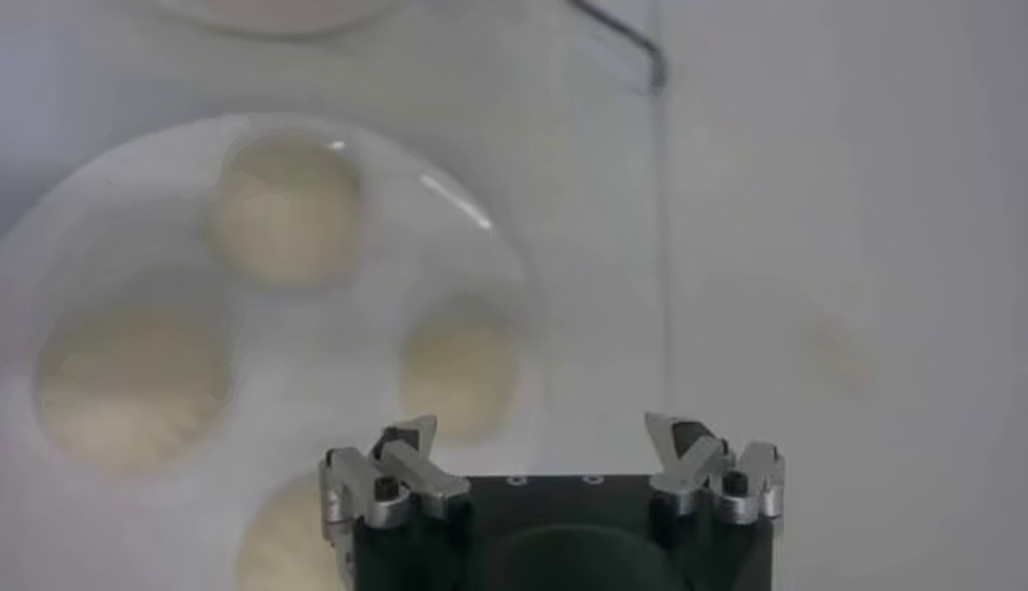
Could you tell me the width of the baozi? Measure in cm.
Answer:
about 8.6 cm
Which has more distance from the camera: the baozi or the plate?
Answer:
the plate
